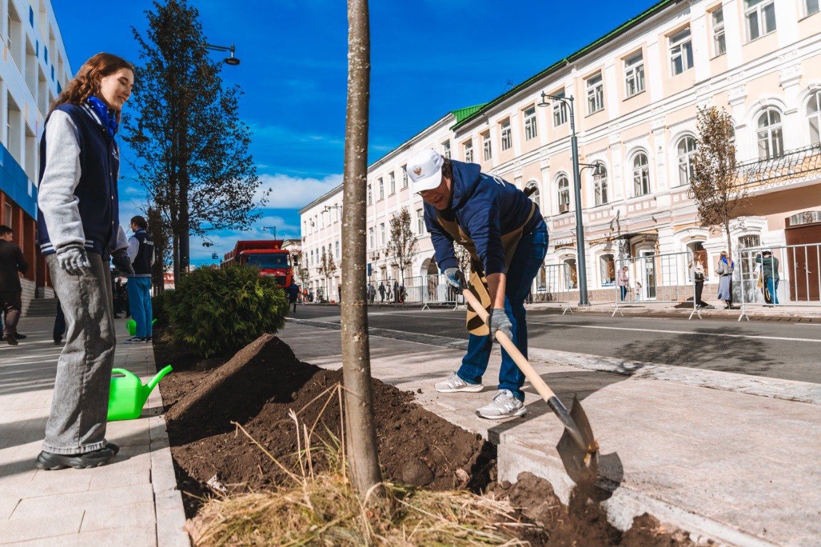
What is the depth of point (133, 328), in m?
5.811
